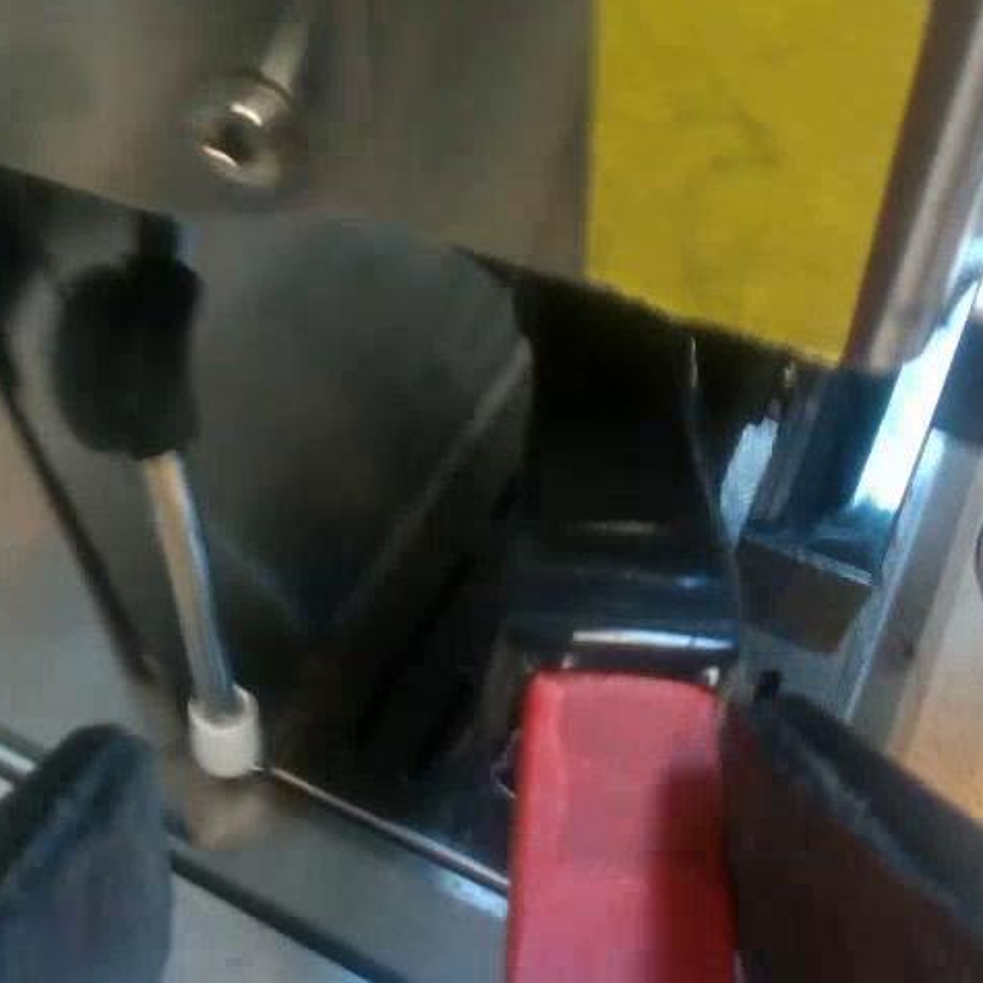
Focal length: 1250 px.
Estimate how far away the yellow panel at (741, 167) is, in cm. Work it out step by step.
Real size ≈ 2.5 cm
Edges: (592, 161), (885, 174)
Size in pixels = √((885 − 592)² + (174 − 161)²) = 293 px
Distance = focal length × real size / size in pixels = 1250 × 2.5 / 293 = 10.7 cm
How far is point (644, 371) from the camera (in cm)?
15.6
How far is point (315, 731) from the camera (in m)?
0.29
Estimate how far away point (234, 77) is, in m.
0.13
